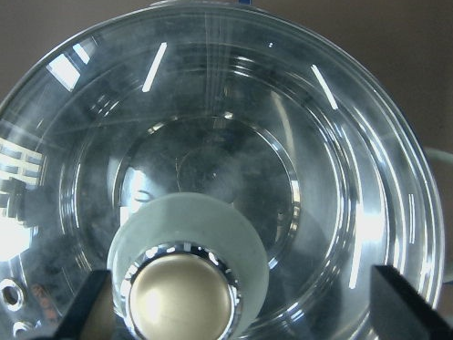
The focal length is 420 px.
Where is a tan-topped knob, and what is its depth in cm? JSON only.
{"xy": [179, 297], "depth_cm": 15.2}
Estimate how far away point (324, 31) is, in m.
0.333
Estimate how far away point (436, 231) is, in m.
0.202
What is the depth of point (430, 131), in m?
0.332
